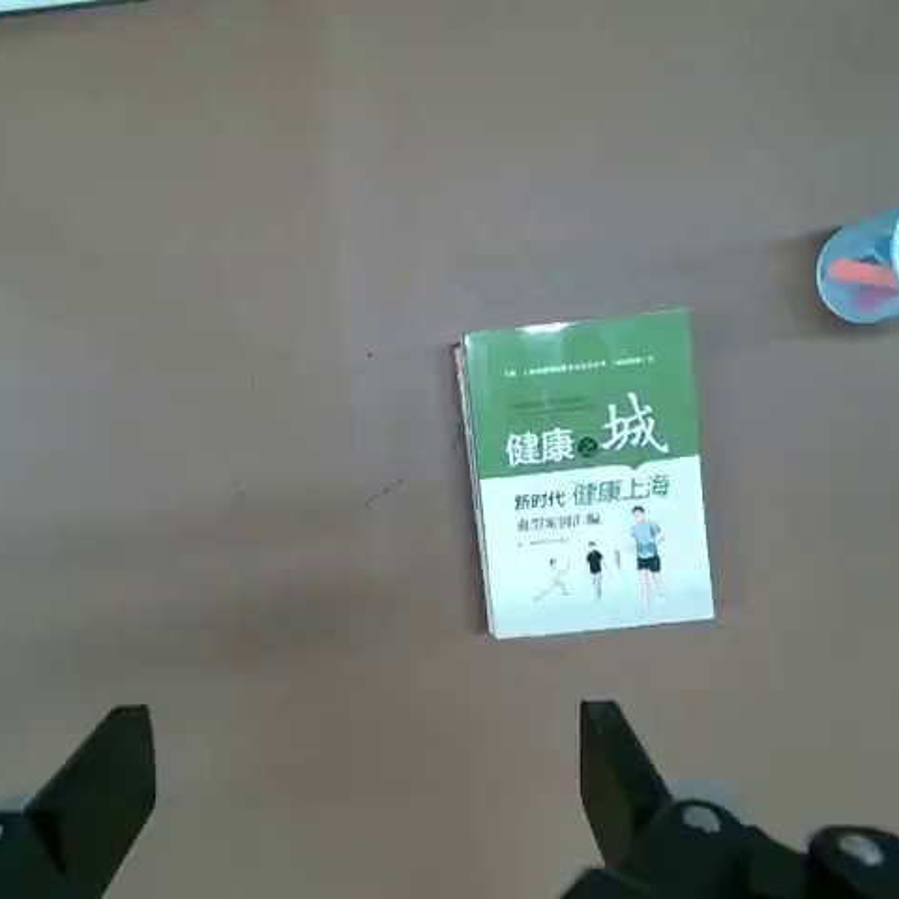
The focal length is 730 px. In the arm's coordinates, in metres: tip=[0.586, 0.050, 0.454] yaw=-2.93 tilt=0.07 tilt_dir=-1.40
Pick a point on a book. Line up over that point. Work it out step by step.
Book: at (579, 411)
Spot straight below the gripper: (403, 495)
Gap right in the image ≈ 0.136 m
Gap up in the image ≈ 0.067 m
Image right, in the arm's axes = (cos(yaw), sin(yaw)) = (cos(-2.93), sin(-2.93)) = (-0.978, -0.210)
Image up, in the arm's axes = (-sin(yaw), cos(yaw)) = (0.210, -0.978)
Move = gap right × image right + gap up × image up = 0.136 × (-0.978, -0.210) + 0.067 × (0.210, -0.978) = (-0.119, -0.094) m
Goal = tip + move = (0.586, 0.050) + (-0.119, -0.094) = (0.467, -0.044) m
Length of the move = √((-0.119)² + (-0.094)²) = 0.152 m
Lined up already (within 0.02 m)? 0.152 ≥ 0.02, so no
